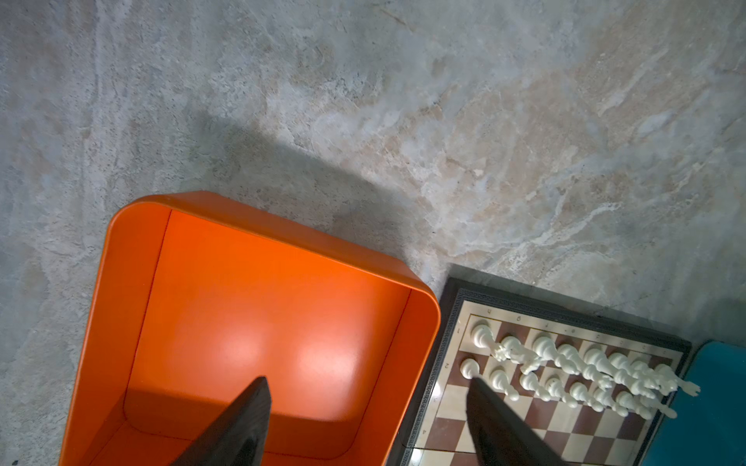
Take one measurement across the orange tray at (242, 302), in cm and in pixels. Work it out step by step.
Physical size ≈ 18.3 cm
Edge pixels: (88, 319), (415, 388)
Size in pixels = √((415 − 88)² + (388 − 319)²) = 334 px
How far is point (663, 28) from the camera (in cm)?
21.6
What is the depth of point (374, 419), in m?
0.212
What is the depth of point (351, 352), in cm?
22.0
